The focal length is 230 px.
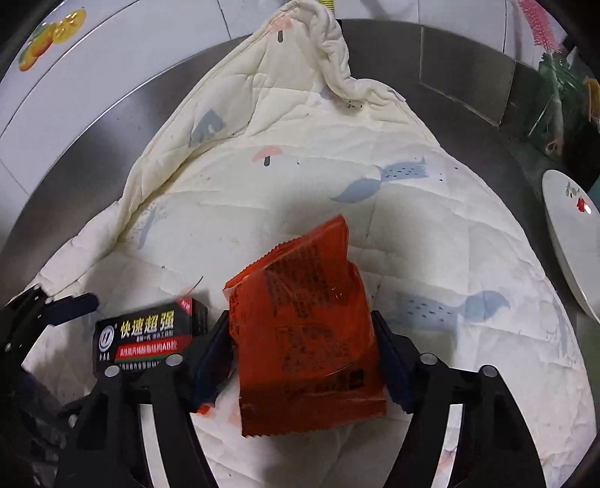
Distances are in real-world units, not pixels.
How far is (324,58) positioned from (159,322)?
23.8 cm

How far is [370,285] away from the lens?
12.7cm

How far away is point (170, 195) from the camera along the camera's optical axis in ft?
0.668

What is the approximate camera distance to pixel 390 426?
88 millimetres

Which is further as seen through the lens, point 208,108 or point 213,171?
point 213,171

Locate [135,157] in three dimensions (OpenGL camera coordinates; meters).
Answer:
(-0.183, 0.110, -0.193)

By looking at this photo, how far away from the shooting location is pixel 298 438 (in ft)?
0.307

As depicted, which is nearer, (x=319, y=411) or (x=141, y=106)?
(x=319, y=411)

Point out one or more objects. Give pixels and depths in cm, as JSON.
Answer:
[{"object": "orange snack wrapper", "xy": [308, 330], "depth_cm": 9.1}, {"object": "cream quilted cloth", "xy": [337, 180], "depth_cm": 17.1}]

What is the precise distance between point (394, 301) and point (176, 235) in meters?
0.172

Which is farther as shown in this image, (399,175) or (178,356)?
(399,175)

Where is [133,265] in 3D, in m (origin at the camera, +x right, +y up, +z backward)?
(-0.151, -0.010, -0.171)

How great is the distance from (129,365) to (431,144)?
0.304 m

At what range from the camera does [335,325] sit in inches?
3.62

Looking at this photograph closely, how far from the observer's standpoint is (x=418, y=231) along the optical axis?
137 millimetres

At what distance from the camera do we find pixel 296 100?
21.0 centimetres

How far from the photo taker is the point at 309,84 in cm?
19.7

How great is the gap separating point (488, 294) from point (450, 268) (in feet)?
0.108
